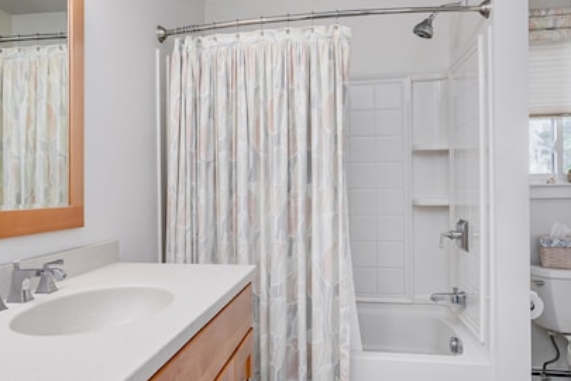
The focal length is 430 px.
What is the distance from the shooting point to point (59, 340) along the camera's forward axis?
2.60 ft

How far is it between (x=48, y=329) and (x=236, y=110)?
1.26 m

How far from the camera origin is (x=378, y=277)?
2.88 m

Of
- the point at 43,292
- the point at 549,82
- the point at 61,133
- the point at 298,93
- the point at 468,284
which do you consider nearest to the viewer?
the point at 43,292

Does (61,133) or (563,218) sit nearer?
(61,133)

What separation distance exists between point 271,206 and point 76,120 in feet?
2.97

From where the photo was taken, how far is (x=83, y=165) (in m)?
1.53

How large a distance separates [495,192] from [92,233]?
5.62 ft

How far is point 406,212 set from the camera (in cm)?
284

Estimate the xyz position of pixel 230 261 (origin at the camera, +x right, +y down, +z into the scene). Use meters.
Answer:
(-0.27, 0.34, 2.04)

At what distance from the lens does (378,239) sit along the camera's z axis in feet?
9.47

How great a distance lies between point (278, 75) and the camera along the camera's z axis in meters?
1.98

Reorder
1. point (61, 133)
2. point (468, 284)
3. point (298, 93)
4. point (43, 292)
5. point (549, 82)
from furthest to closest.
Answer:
point (549, 82) → point (468, 284) → point (298, 93) → point (61, 133) → point (43, 292)

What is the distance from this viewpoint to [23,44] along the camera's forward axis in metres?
1.27

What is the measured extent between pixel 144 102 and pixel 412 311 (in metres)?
2.06

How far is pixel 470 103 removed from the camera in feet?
7.46

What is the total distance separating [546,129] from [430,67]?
845 millimetres

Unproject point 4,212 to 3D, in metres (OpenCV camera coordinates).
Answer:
(-0.81, 0.06, 1.17)

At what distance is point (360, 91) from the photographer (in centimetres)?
288

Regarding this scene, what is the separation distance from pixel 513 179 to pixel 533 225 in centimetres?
100

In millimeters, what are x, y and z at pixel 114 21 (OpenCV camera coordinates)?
(-728, -715, 1762)

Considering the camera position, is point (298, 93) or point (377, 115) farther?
point (377, 115)
